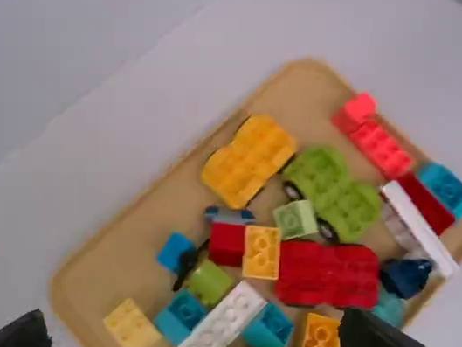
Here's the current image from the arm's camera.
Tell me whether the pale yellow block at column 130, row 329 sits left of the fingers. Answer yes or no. yes
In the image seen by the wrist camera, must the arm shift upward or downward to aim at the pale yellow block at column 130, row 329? down
